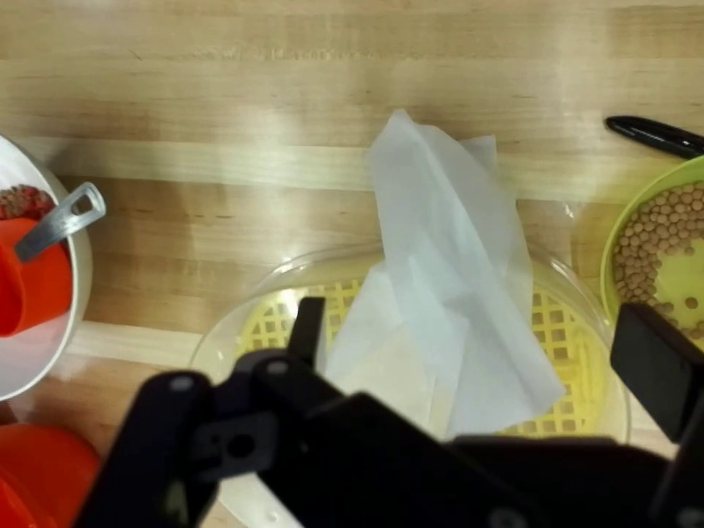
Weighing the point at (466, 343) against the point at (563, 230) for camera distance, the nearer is the point at (466, 343).
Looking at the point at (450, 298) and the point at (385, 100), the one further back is the point at (385, 100).
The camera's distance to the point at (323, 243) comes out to thirty-five centimetres.
